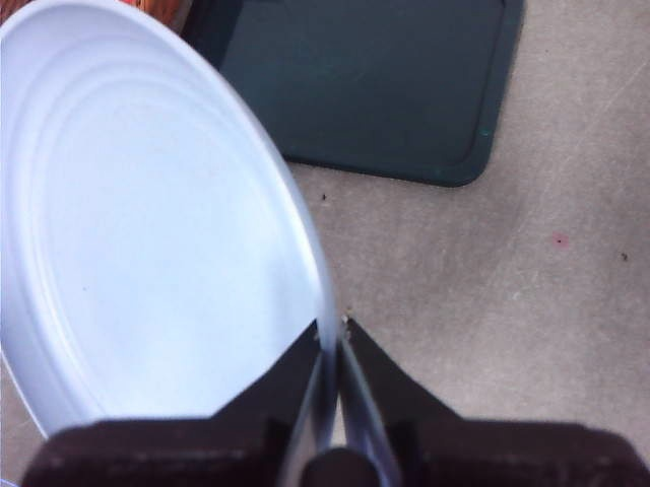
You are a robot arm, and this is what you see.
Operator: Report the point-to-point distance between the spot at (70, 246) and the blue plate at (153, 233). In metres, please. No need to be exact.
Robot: ~0.05m
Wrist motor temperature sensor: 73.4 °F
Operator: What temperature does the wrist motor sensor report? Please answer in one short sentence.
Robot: The wrist motor temperature sensor reports 73.4 °F.
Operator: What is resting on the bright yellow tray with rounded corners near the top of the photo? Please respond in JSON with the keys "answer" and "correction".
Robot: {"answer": null, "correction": "The tray-like object with rounded corners near the top is dark, not bright yellow, and nothing is seen resting on its visible part."}
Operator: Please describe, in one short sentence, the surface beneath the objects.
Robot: The surface is flat and greyish-brown, with a few small dark specks and marks.
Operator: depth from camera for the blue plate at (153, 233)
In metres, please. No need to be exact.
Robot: ~0.17m
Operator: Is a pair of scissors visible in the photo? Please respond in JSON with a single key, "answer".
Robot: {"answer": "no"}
